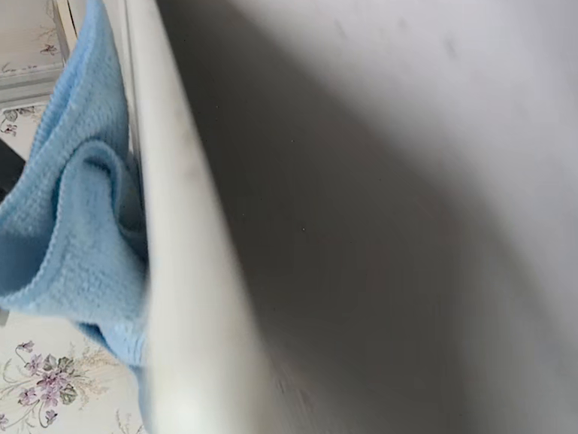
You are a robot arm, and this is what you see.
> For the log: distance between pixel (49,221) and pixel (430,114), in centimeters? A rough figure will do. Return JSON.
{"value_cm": 11}
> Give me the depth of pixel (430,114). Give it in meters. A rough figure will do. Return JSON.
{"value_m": 0.07}
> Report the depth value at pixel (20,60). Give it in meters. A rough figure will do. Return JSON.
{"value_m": 0.74}
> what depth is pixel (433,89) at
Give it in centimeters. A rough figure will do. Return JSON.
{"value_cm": 7}
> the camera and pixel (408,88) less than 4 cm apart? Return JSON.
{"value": false}
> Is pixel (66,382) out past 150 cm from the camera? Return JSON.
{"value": false}
